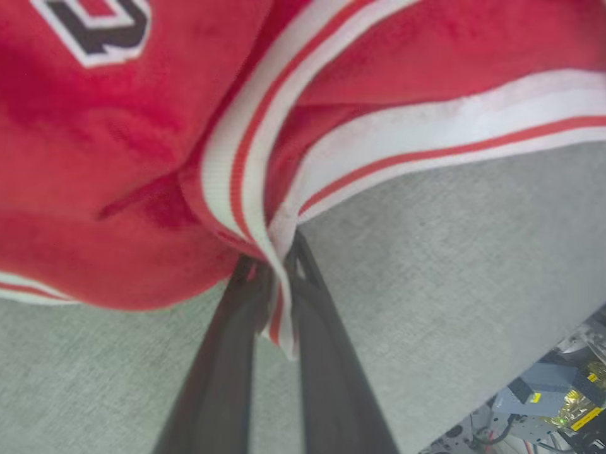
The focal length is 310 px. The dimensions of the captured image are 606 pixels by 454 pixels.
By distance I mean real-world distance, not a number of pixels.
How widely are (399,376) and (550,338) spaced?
7.4 centimetres

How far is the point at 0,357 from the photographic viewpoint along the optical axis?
0.360 feet

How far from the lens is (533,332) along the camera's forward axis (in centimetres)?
13.9

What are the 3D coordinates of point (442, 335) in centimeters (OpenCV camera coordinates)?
(5.8, 4.5, 13.2)

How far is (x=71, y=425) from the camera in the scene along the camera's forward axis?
4.85 inches

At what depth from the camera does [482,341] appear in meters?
0.136

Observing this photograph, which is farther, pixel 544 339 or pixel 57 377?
pixel 544 339

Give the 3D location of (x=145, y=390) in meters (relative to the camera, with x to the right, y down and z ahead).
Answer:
(-0.062, 0.065, 0.120)

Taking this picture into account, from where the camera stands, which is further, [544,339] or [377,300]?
[544,339]

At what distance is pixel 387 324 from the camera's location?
5.00 inches

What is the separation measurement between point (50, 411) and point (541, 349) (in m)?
0.218

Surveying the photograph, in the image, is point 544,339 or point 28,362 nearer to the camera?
point 28,362

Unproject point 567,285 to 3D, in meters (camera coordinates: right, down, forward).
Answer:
(0.110, 0.025, 0.129)

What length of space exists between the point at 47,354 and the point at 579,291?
21.7 centimetres

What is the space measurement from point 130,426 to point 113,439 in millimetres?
12

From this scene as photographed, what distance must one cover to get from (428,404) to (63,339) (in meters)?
0.158

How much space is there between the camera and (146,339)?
4.36 inches

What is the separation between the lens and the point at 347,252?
111 mm

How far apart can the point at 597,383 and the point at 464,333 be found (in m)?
0.514

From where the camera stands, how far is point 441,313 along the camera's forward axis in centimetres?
12.8

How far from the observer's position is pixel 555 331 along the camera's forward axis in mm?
141
